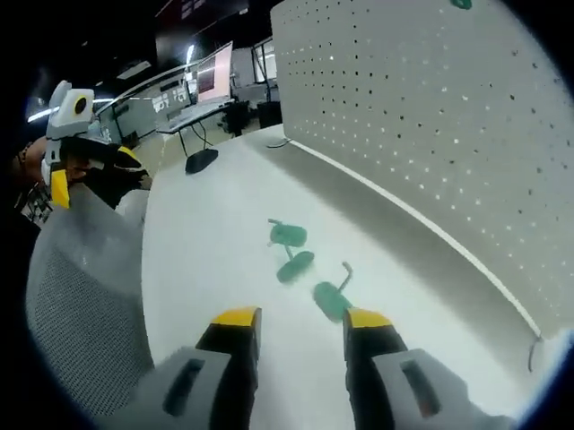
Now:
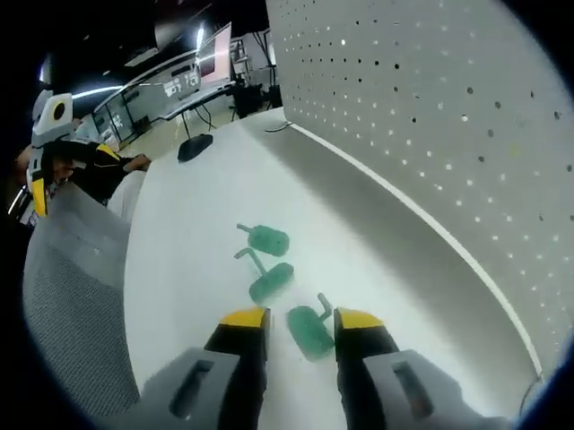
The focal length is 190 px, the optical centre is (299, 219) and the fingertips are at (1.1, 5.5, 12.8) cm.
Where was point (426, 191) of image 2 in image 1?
[424, 199]
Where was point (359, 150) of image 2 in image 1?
[356, 162]
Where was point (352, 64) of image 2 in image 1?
[351, 79]
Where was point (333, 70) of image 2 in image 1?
[332, 85]
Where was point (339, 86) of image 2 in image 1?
[338, 101]
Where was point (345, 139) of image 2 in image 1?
[343, 153]
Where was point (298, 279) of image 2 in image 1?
[318, 263]
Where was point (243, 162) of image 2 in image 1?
[252, 174]
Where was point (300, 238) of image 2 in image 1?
[315, 233]
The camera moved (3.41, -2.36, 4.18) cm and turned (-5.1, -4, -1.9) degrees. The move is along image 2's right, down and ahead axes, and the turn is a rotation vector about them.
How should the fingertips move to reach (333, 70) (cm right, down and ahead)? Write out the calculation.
In image 1: (332, 85)
Lens distortion: noticeable, but triangulation still works here
Corrected for the turn = (332, 85) rotated by (5.1, 4, 1.9) degrees = (354, 57)
Parallax in x = 354 − 333 = 21 px
Pixels from centre = 354 − 299 = 55 px
Depth = (focal length × move right − pixels from centre × move ahead) ÷ parallax = (190 × 3.41 − 55 × 4.18) ÷ 21 = (647.9 − 229.9) ÷ 21 = 418 ÷ 21 = 19.9 cm
Right of the camera ≈ 4.7 cm
Down from the camera ≈ -20.7 cm
Offset = (right, down, depth) − fingertips = (4.7, -20.7, 19.9) − (1.1, 5.5, 12.8) = (3.6, -26.2, 7.1) cm
If I closed now, would that point be between the fingertips? no
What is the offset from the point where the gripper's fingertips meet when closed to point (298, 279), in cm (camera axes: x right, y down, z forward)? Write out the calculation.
In image 1: (318, 263)
Lens distortion: small
Corrected for the turn = (318, 263) rotated by (5.1, 4, 1.9) degrees = (330, 247)
Parallax in x = 330 − 298 = 32 px
Pixels from centre = 330 − 299 = 31 px
Depth = (focal length × move right − pixels from centre × move ahead) ÷ parallax = (190 × 3.41 − 31 × 4.18) ÷ 32 = (647.9 − 129.58) ÷ 32 = 518.32 ÷ 32 = 16.2 cm
Right of the camera = (x − centre x) × depth ÷ focal length = (298 − 299) × 16.2 ÷ 190 = -0.1 cm
Down from the camera = (y − centre y) × depth ÷ focal length = (279 − 219) × 16.2 ÷ 190 = 5.1 cm
Offset = (right, down, depth) − fingertips = (-0.1, 5.1, 16.2) − (1.1, 5.5, 12.8) = (-1.2, -0.4, 3.4) cm
If I closed now, would that point be between the fingertips? no
